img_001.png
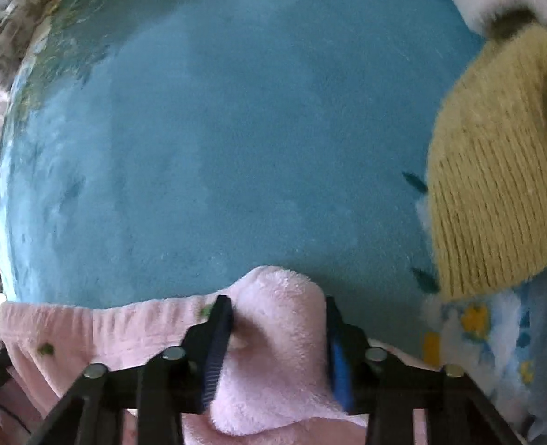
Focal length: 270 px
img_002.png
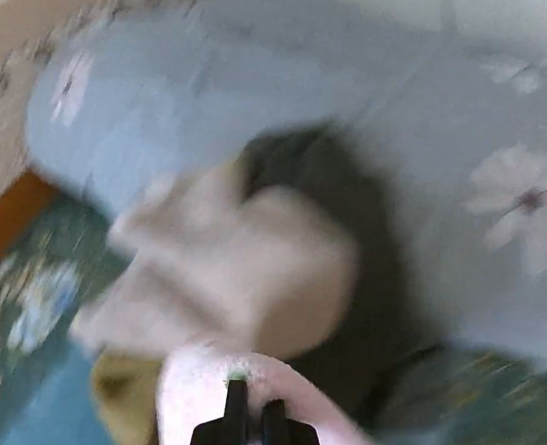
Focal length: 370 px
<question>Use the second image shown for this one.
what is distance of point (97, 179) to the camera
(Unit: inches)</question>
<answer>Around 26.9 inches</answer>
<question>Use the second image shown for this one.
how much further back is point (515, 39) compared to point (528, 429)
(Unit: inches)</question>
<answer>Around 26.4 inches</answer>
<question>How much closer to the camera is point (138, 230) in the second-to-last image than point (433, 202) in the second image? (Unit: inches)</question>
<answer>11.5 inches</answer>
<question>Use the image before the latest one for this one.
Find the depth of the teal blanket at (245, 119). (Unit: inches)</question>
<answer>Around 6.6 inches</answer>
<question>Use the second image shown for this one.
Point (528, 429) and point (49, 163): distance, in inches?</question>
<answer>Around 40.1 inches</answer>
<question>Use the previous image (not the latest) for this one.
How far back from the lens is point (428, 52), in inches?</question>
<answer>Around 5.6 inches</answer>
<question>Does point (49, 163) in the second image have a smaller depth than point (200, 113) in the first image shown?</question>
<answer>No</answer>
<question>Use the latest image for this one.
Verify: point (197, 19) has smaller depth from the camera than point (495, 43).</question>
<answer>Yes</answer>
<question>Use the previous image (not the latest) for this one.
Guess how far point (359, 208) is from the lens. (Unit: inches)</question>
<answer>Around 5.9 inches</answer>
